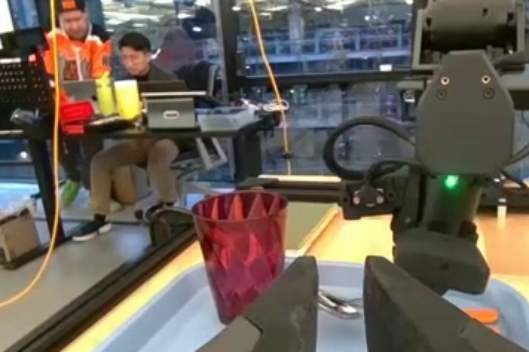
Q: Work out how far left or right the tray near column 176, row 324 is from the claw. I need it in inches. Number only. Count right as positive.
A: -4.9
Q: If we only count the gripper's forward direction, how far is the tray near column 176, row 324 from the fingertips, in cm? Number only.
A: 29.3
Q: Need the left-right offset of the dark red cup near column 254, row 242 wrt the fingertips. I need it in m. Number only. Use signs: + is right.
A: -0.047
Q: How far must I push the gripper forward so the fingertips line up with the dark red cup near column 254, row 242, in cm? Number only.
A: 29.7
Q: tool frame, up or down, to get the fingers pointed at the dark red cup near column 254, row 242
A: down
